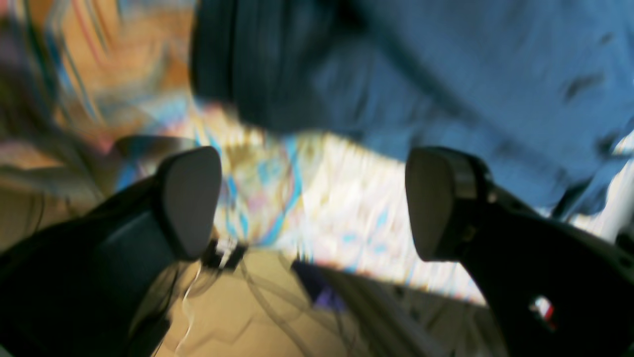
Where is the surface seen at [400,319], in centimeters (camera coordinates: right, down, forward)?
(12.1, 21.1, 41.1)

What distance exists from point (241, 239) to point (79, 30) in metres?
0.115

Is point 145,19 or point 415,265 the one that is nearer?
point 145,19

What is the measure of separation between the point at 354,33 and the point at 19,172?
0.159 metres

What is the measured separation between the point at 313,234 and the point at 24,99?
0.489 ft

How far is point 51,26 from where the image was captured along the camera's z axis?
9.0cm

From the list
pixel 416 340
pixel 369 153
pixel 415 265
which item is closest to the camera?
pixel 369 153

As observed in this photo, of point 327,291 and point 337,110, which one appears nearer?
point 337,110

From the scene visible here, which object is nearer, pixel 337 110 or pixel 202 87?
pixel 202 87

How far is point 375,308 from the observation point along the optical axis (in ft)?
1.420

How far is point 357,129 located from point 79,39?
0.422 ft

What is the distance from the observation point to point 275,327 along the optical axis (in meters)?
1.223

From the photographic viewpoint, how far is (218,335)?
3.568 ft

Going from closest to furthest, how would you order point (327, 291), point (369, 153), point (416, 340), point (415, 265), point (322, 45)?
1. point (322, 45)
2. point (369, 153)
3. point (415, 265)
4. point (416, 340)
5. point (327, 291)

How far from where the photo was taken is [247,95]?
130 mm

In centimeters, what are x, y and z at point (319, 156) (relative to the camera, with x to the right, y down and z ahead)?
(-0.2, -1.5, 16.3)

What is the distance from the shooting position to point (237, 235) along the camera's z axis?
0.508ft

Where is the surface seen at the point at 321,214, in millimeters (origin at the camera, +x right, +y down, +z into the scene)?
(0, 23, 181)

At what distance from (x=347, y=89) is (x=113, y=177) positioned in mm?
120

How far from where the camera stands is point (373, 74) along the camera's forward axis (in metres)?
0.150

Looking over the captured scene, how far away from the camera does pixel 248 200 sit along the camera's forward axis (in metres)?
0.150

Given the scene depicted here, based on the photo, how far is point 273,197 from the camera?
158 mm

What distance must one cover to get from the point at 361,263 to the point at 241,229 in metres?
0.111
